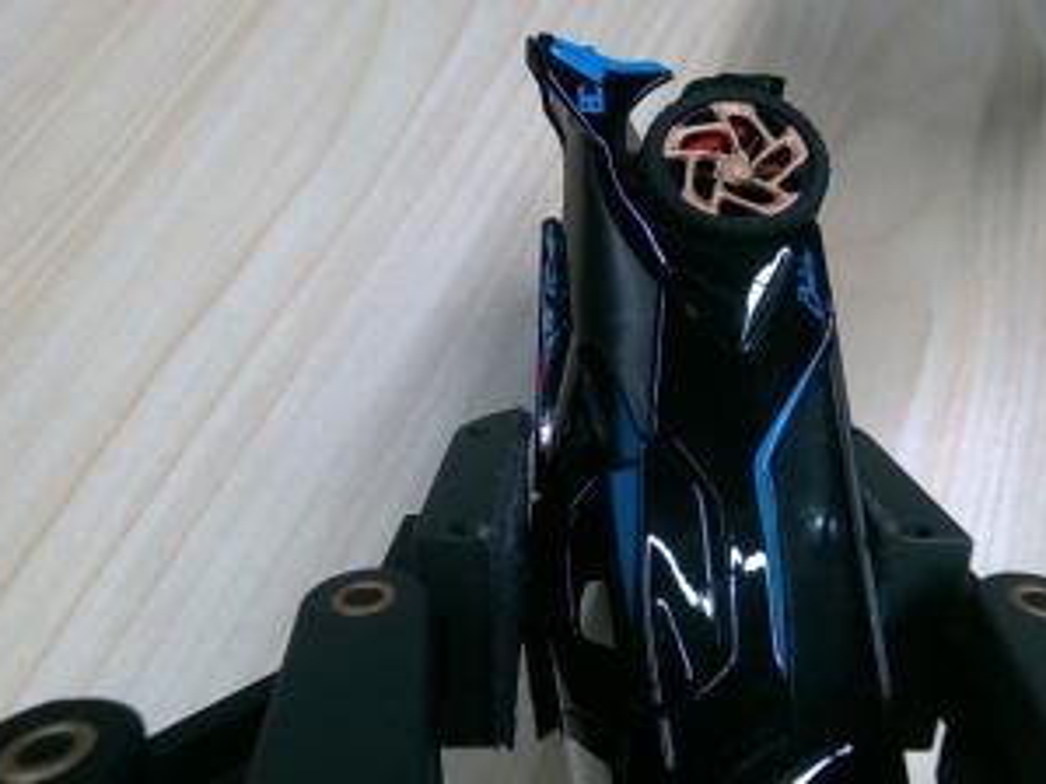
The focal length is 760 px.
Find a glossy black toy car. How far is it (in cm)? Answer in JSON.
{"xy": [708, 663], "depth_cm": 6.8}
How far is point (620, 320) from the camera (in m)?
0.076
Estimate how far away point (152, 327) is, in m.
0.154
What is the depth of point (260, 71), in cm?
18.1
